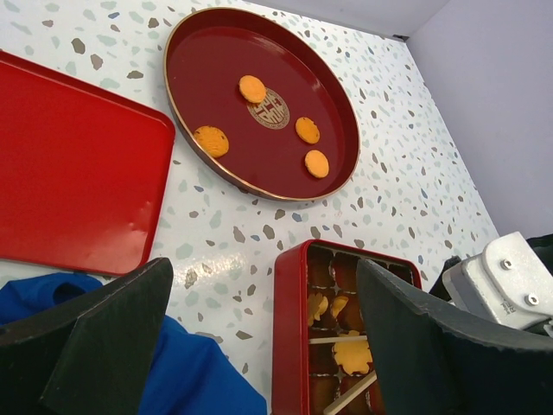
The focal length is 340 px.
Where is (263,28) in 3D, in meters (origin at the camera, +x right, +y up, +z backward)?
(-0.028, 0.281, -0.517)

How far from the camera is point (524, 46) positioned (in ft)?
2.214

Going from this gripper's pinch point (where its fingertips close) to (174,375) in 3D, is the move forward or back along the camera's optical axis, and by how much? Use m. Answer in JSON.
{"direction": "forward", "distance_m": 0.089}

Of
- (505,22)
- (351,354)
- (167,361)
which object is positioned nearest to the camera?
(167,361)

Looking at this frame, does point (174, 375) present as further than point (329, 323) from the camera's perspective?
No

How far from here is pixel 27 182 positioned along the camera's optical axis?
0.939 ft

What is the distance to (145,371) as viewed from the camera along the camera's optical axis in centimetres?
11.7

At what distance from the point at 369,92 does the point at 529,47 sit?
0.345m

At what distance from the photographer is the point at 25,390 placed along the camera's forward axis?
0.062 m

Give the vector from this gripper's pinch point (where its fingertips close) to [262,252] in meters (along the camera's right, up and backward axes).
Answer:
(-0.015, -0.025, -0.241)

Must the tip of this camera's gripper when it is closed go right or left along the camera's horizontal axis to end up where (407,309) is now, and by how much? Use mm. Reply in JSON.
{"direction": "right", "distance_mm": 42}

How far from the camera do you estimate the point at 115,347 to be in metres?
0.095

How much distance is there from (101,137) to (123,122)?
2.9cm

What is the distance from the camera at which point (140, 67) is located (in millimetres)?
391

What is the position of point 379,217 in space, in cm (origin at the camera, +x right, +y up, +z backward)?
(15.2, -1.1, -52.5)

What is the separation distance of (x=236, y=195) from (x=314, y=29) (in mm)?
404

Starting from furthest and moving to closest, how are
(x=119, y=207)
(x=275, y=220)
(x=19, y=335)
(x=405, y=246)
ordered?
(x=405, y=246) > (x=275, y=220) > (x=119, y=207) > (x=19, y=335)

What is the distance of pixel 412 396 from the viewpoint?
88mm

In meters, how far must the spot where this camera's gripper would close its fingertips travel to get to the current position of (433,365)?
0.085

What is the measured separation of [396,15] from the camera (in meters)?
0.761

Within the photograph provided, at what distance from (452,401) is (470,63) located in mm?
877

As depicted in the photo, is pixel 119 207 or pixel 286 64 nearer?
pixel 119 207

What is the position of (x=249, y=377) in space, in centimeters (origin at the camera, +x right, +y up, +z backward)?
(-3.2, -16.4, -33.0)

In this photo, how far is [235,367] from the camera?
32.6cm

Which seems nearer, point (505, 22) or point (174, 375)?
point (174, 375)

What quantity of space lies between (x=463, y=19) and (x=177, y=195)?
78.2 centimetres

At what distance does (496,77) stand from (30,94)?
0.830m
